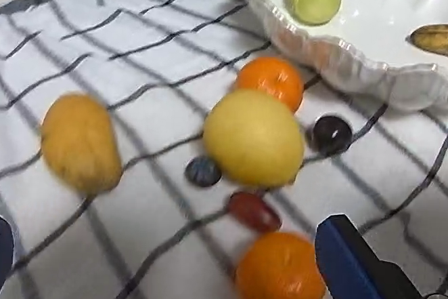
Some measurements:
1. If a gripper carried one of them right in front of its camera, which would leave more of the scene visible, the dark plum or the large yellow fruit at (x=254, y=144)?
The dark plum.
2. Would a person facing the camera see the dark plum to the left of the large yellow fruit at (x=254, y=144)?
Yes.
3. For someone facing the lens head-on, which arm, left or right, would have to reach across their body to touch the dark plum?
Right.
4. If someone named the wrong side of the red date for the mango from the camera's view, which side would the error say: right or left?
Right.
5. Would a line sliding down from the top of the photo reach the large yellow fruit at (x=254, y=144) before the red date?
Yes.
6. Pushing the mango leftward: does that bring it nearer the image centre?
No.
